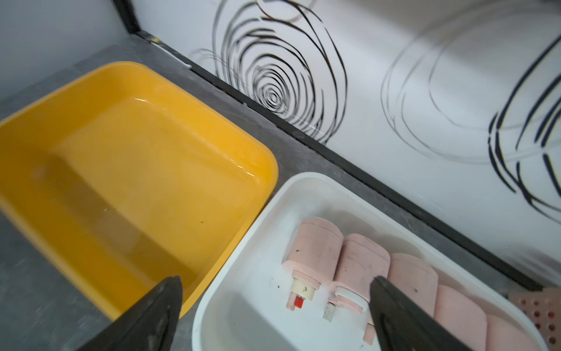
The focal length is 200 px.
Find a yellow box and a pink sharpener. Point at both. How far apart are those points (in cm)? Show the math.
Yellow box: at (137, 183), depth ~ 31.8 cm
Pink sharpener: at (310, 262), depth ~ 21.2 cm
Difference across the image ~ 27.2 cm
Depth difference = 31.8 - 21.2 = 10.6 cm
Distance = sqrt(difference across the image**2 + depth difference**2) = sqrt(27.2**2 + 10.6**2) = 29.2 cm
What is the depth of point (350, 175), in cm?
39.5
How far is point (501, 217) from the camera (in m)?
0.31
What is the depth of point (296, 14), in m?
0.30
